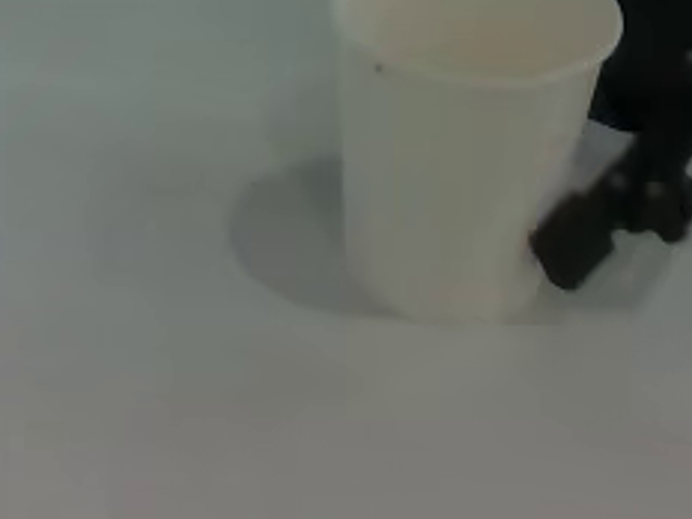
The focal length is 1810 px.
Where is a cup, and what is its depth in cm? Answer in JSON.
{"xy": [469, 129], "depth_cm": 43.0}
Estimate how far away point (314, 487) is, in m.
0.413
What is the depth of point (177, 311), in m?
0.465
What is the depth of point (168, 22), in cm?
59.5
